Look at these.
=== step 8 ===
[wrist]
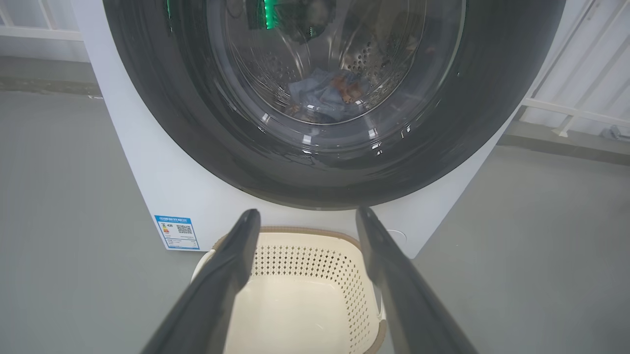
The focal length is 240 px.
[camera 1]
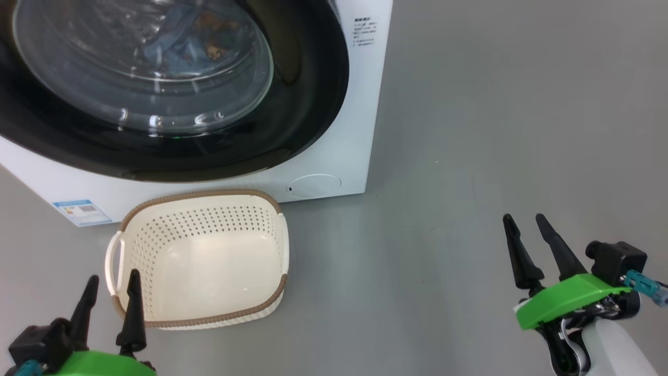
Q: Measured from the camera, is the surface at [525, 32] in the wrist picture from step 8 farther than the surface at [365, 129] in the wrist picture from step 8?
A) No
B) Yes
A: A) No
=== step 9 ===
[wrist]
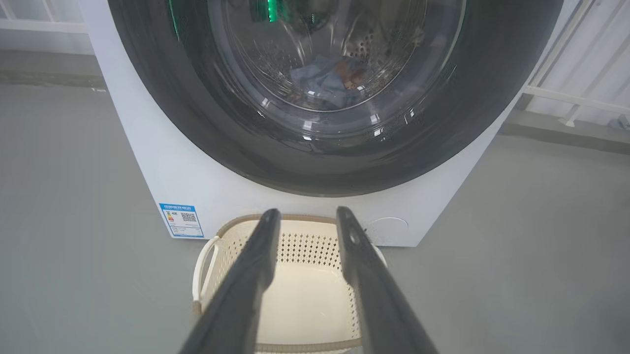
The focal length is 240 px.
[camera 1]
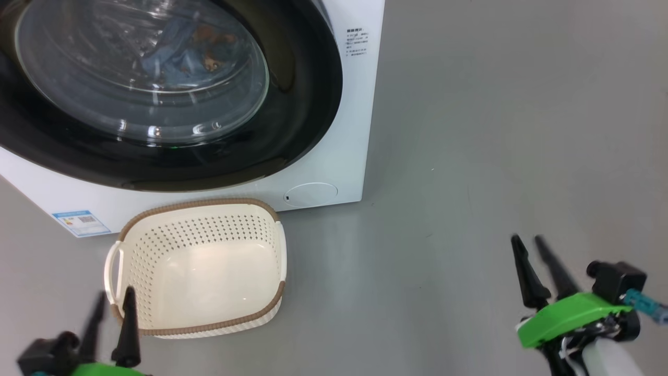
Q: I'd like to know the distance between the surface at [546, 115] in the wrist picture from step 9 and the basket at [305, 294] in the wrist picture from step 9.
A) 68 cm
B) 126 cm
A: B) 126 cm
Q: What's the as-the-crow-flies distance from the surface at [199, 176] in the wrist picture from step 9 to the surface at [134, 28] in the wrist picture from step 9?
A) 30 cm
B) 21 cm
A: B) 21 cm
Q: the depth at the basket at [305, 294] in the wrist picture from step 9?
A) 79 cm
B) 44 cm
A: B) 44 cm
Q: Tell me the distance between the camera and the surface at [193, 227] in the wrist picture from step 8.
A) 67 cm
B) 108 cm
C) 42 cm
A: C) 42 cm
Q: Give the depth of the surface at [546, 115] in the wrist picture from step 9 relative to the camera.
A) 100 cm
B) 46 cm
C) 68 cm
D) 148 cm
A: A) 100 cm
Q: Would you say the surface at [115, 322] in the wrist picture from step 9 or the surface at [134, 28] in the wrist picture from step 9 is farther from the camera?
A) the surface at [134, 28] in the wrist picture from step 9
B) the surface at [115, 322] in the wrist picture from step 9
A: B) the surface at [115, 322] in the wrist picture from step 9
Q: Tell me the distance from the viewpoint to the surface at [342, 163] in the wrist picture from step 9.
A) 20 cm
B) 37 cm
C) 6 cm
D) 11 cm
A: B) 37 cm
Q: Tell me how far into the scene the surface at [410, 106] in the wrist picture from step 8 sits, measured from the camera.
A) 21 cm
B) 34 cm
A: B) 34 cm
